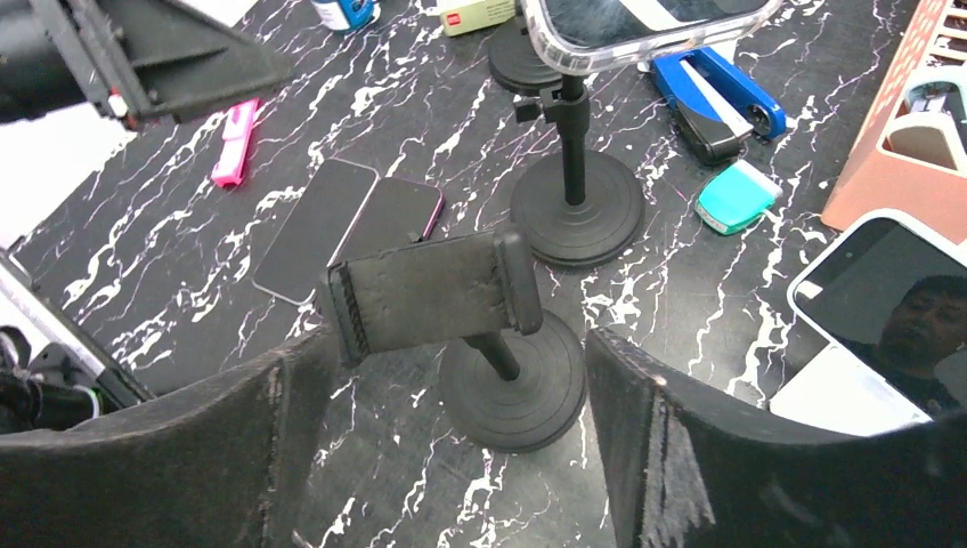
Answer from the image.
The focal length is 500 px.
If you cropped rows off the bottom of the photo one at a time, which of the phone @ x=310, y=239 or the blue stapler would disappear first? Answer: The phone
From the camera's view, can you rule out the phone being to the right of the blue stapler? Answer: Yes
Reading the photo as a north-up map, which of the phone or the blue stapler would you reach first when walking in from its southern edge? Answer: The phone
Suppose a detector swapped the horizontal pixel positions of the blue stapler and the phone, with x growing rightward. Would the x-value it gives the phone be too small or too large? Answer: Too large
